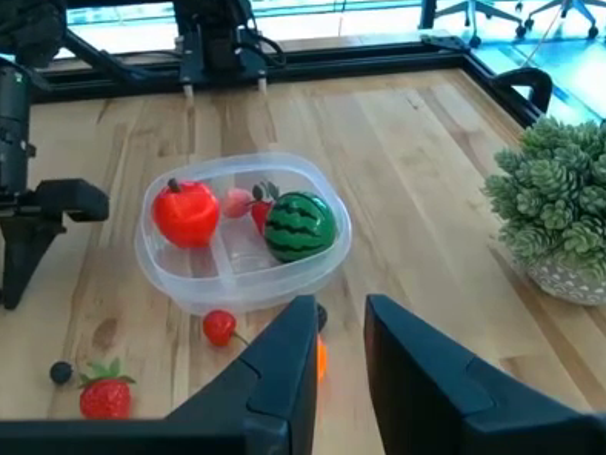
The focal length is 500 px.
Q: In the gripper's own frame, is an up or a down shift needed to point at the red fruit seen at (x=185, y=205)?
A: down
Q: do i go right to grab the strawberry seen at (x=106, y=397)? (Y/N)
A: N.
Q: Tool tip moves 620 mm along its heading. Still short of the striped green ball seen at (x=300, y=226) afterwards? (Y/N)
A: N.
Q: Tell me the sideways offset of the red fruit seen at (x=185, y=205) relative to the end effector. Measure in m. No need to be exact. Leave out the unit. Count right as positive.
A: -0.11
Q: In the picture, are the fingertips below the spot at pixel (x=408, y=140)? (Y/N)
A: Y.
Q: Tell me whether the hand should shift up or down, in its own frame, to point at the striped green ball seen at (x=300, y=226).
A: down
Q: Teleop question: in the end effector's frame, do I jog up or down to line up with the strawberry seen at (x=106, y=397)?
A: down
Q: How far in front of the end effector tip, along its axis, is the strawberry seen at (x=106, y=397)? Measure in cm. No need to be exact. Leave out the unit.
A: 16
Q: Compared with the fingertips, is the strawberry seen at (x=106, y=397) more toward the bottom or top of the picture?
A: Bottom.
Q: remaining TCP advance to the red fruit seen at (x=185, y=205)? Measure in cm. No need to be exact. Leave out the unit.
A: 31
